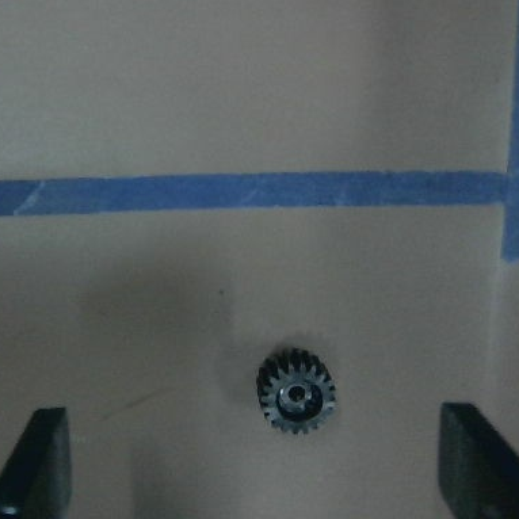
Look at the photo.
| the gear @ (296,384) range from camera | 18 centimetres |
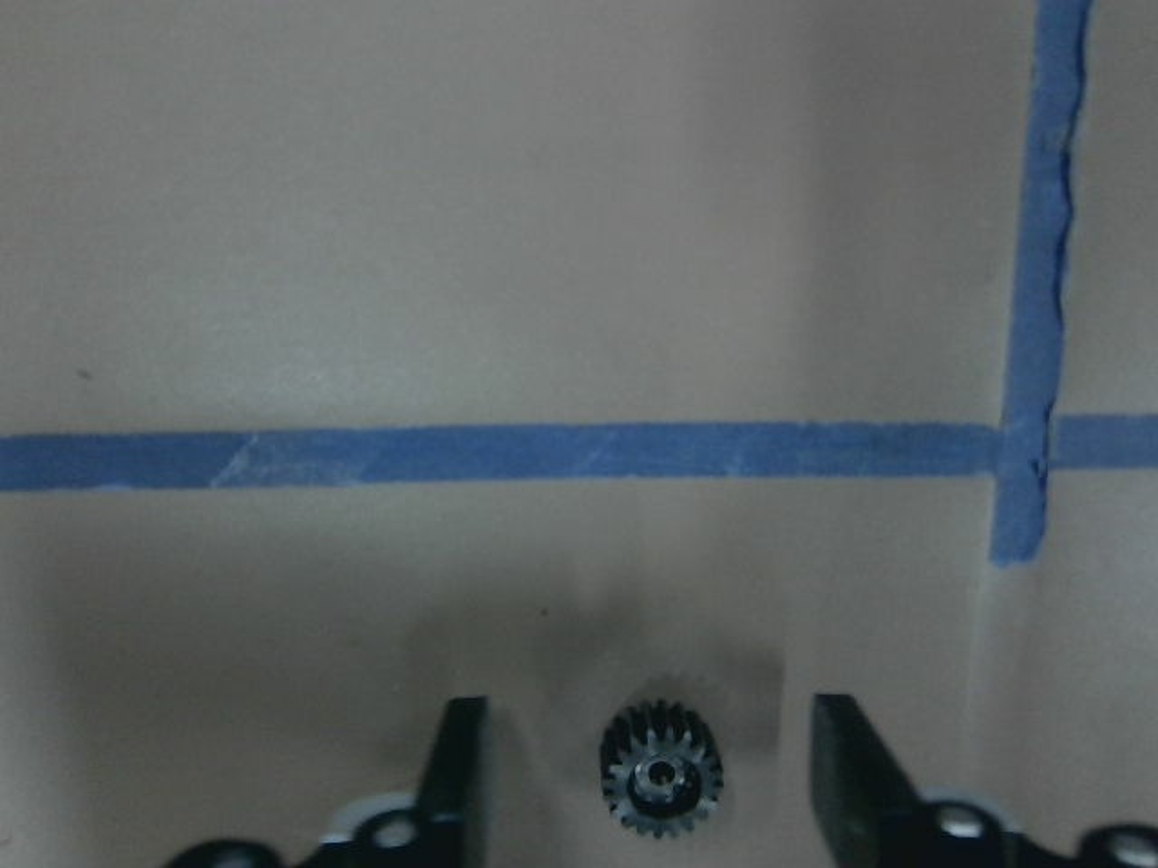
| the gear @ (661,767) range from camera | 15 centimetres |
